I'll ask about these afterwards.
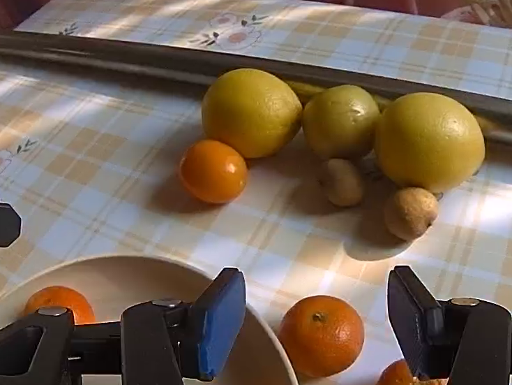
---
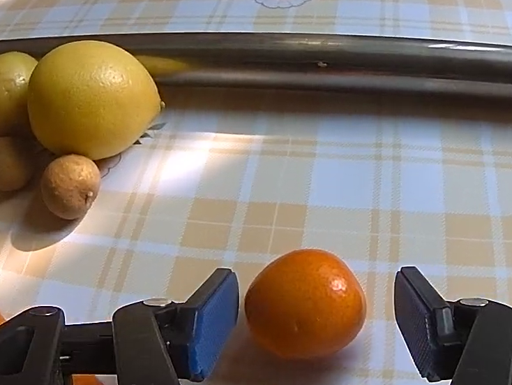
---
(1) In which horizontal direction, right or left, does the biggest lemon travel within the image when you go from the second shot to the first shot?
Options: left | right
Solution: right
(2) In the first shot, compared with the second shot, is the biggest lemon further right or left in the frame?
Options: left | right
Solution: right
